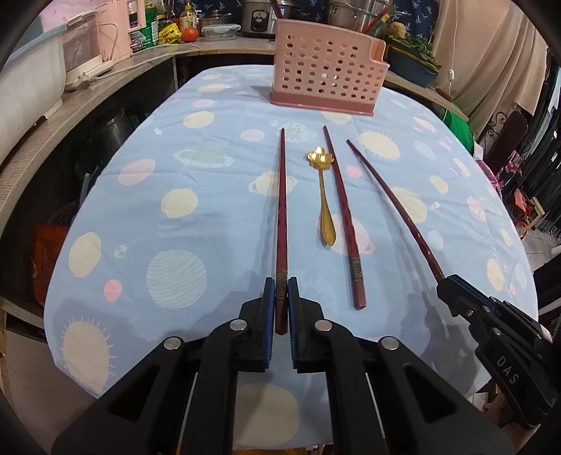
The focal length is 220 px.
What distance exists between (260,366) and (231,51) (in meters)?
0.710

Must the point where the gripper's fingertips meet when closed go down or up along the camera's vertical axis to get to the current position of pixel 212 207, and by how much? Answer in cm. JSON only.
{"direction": "up", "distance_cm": 5.1}

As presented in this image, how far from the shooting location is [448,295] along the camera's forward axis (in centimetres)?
11.9

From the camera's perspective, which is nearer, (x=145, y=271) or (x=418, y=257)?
(x=145, y=271)

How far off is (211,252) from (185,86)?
15.52 inches

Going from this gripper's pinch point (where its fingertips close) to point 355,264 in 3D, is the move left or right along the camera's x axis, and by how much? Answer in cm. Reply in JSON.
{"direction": "right", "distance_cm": 5.7}

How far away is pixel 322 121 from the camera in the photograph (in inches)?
11.06

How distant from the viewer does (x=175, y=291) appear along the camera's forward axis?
0.134m

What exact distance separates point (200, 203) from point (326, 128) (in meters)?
0.196

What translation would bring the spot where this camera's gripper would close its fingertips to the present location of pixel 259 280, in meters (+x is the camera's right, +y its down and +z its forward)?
(-0.015, 0.003, 0.016)

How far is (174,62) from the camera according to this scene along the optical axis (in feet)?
1.527

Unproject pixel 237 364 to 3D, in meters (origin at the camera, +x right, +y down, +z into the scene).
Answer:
(-0.015, 0.047, 0.062)

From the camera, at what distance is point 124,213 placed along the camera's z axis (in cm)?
16.3

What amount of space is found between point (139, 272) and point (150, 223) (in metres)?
0.045

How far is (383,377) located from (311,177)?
187 mm

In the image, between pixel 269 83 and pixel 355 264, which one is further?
pixel 269 83

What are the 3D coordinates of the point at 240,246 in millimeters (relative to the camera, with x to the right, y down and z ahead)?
(-30, 15, 160)

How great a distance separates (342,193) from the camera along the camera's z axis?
7.85 inches

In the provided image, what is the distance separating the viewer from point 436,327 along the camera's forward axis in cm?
13.2

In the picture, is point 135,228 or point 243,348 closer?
point 243,348

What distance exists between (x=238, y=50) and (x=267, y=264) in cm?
63.9

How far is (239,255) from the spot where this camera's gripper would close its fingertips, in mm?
42

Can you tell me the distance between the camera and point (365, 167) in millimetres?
231

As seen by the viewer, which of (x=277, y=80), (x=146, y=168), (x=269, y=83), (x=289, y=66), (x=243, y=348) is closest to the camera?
(x=243, y=348)

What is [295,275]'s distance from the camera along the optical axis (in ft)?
0.495

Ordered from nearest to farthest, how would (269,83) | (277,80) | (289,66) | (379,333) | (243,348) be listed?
1. (243,348)
2. (379,333)
3. (289,66)
4. (277,80)
5. (269,83)

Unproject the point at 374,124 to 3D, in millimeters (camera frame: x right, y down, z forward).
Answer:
(152, -168, 299)
